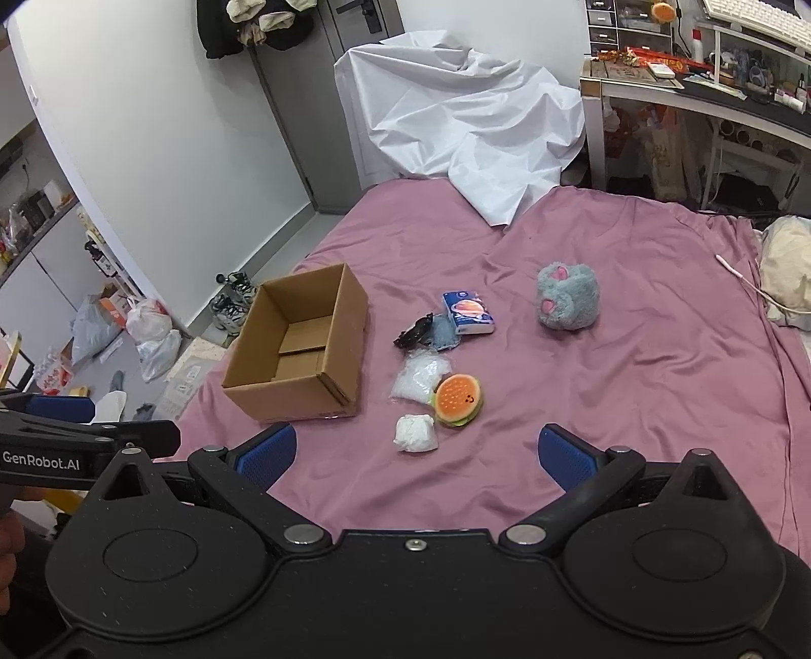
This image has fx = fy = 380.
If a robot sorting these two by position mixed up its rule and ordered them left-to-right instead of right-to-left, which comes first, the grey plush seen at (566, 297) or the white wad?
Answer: The white wad
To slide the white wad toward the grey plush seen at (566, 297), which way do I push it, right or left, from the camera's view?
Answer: Right
